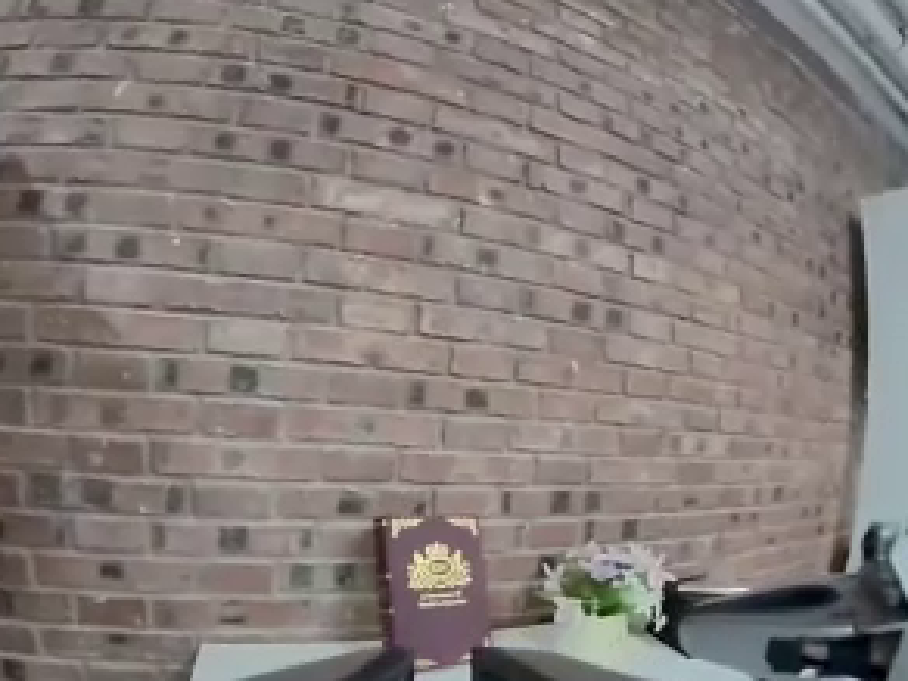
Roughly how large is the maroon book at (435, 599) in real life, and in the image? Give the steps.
Real size ≈ 21.1 cm
Edges: (425, 517), (443, 662)
Apparent size = √((443 - 425)² + (662 - 517)²) = 146 px
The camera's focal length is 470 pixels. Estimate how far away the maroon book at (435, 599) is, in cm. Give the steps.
Distance = focal length × real size / apparent size = 470 × 21.1 / 146 = 67.9 cm
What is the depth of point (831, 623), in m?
0.17
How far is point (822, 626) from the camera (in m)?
0.17
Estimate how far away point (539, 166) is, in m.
0.78
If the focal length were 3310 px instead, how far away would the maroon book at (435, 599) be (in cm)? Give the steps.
Distance = focal length × real size / apparent size = 3310 × 21.1 / 146 = 478.4 cm
